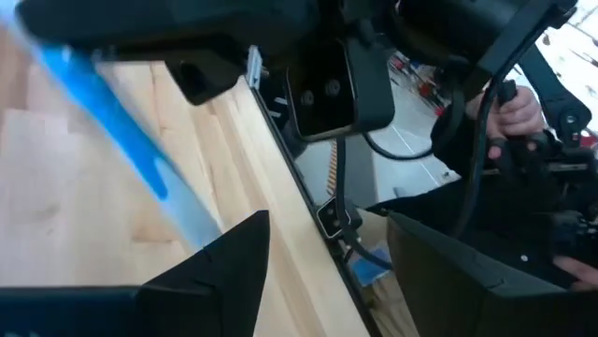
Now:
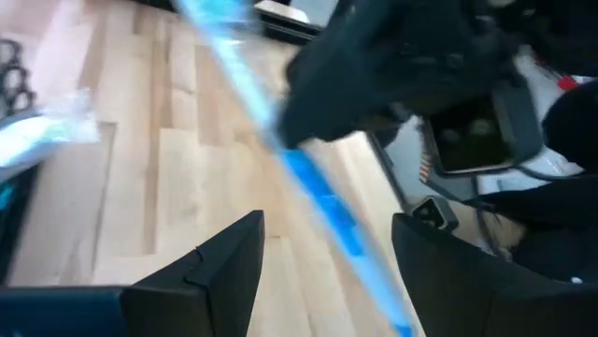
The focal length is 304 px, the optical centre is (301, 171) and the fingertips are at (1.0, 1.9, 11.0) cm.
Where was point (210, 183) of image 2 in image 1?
[79, 180]
